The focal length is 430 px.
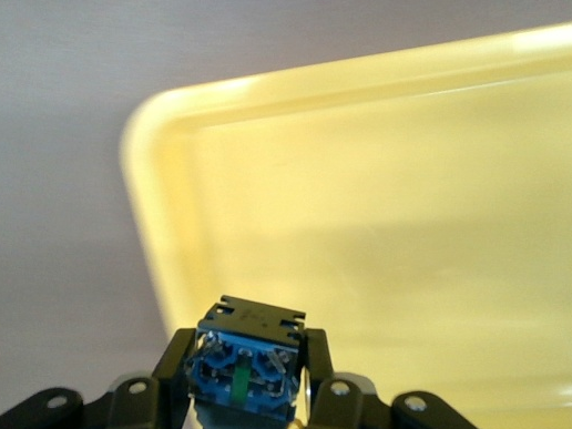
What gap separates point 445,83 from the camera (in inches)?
8.94

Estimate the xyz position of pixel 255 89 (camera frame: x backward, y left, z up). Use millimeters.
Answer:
(-211, 15, 62)

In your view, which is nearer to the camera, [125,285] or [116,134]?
[116,134]

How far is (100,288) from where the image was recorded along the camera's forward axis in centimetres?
28.4

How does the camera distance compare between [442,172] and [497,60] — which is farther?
[442,172]

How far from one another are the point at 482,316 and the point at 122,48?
0.268 metres

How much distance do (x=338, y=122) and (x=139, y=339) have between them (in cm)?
19.8

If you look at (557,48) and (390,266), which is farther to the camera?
(390,266)

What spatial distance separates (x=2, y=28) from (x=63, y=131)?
6.4 centimetres

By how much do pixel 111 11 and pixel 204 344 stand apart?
18.9 centimetres

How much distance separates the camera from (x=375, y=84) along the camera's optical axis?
20.9 cm

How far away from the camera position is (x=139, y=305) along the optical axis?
0.940 feet

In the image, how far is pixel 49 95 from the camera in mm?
243

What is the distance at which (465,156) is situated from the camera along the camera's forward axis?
239 mm

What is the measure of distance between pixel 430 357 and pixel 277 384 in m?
0.181

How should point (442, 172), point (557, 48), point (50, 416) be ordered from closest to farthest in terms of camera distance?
point (50, 416) < point (557, 48) < point (442, 172)

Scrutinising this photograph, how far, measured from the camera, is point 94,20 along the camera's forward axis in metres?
0.228

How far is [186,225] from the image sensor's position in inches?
9.88

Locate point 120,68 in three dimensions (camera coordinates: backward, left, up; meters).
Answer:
(-0.236, 0.093, 0.082)

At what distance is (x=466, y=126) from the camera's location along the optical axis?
0.767ft

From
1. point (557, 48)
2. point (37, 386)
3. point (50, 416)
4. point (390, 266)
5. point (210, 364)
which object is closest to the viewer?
point (50, 416)

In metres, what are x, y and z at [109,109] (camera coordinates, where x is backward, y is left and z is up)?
(-0.244, 0.102, 0.061)

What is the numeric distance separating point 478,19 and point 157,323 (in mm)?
265
